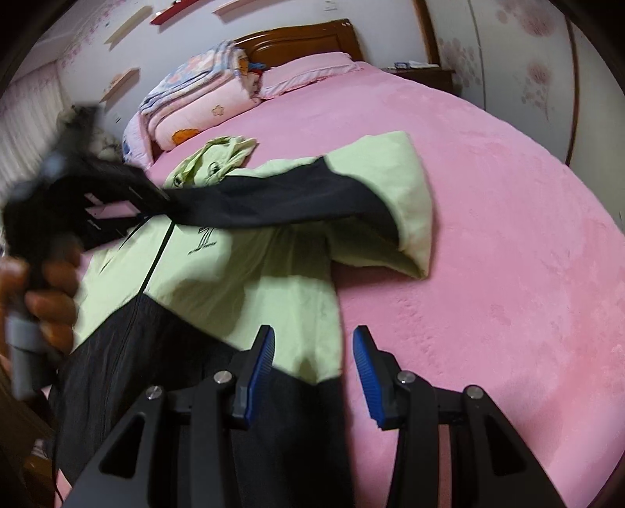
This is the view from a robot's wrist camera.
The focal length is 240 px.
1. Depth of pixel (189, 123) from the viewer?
About 98.1 cm.
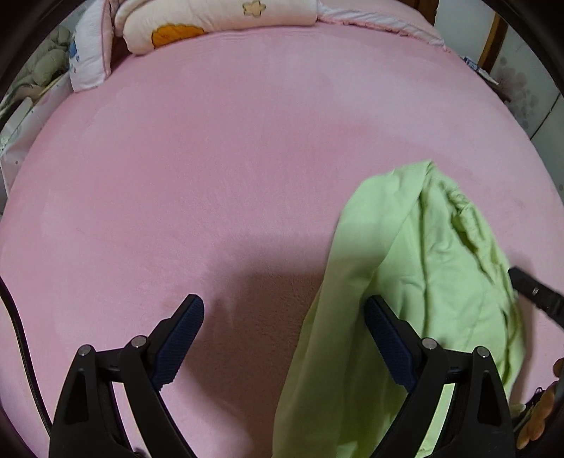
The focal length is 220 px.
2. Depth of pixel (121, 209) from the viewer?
About 17.4 cm.
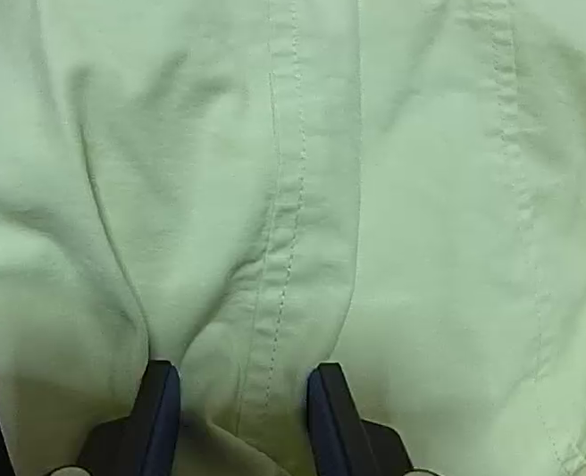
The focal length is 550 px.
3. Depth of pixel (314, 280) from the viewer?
About 14.9 cm.
